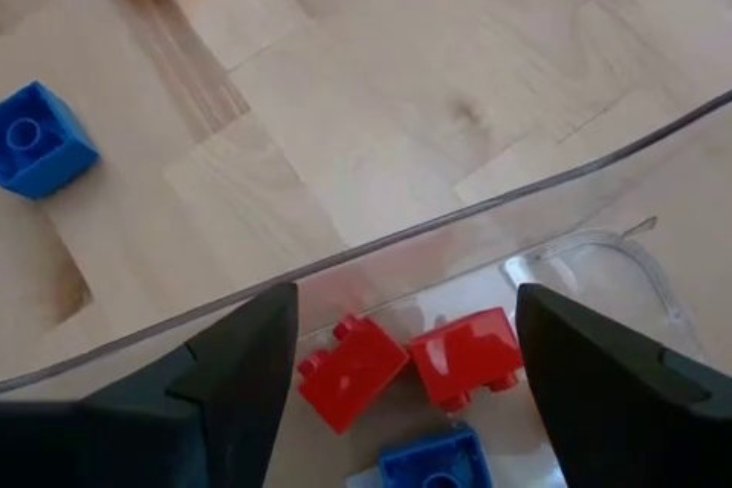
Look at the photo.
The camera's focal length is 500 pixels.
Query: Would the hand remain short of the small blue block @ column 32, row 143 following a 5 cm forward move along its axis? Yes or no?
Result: Yes.
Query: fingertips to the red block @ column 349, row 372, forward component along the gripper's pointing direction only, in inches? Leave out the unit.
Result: 1.3
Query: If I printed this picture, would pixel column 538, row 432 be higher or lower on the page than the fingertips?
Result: Lower.
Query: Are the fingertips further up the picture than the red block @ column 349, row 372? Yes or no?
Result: Yes.
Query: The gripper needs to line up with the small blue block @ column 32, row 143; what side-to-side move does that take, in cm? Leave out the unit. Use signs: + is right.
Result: -13.7
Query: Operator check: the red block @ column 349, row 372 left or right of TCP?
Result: left
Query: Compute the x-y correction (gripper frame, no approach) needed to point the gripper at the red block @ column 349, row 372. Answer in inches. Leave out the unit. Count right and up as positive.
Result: [-0.6, -1.8]
